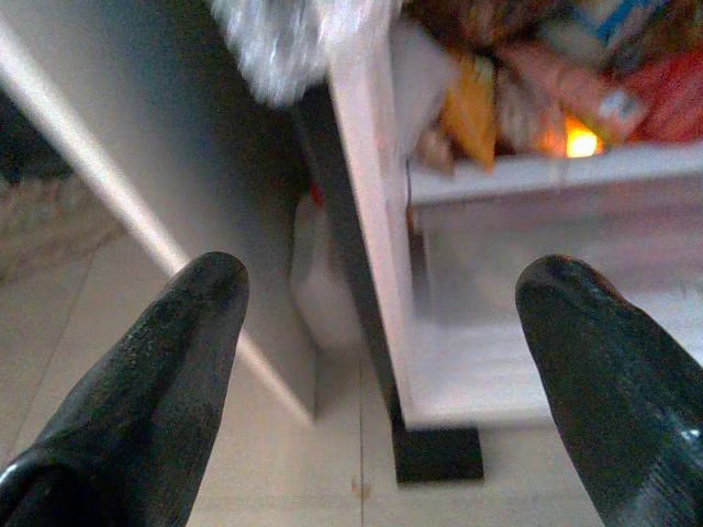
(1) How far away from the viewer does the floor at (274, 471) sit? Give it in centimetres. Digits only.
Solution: 62.8
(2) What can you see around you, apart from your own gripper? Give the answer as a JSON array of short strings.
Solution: ["tiled floor", "white shelving unit", "assorted colorful packets", "grey upright panel", "shiny silvery wrapping", "whitish object behind the shelf"]
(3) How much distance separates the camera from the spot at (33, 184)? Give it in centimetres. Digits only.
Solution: 98.8
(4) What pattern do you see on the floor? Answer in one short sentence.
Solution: The floor has thin straight lines dividing it into pale tiles.
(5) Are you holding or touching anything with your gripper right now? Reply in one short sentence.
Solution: No, the gripper is open and there is nothing between its two fingers.
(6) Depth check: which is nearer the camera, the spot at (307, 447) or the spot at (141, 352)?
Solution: spot at (141, 352)
